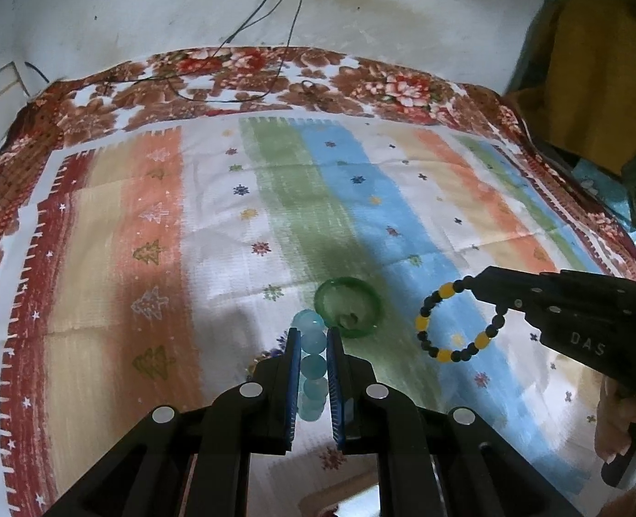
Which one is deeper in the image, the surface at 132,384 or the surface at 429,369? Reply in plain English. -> The surface at 429,369 is the more distant one.
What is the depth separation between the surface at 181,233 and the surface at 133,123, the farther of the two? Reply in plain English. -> 6.0 inches, approximately.
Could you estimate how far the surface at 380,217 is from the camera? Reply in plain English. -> It's 16.1 inches away.
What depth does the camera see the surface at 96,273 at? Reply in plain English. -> Its depth is about 10.1 inches.
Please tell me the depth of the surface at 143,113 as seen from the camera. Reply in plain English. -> 19.4 inches, roughly.
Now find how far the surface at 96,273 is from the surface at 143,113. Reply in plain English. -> I get 17.5 inches.
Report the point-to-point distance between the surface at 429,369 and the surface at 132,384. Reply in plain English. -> Roughly 11.7 inches in a straight line.
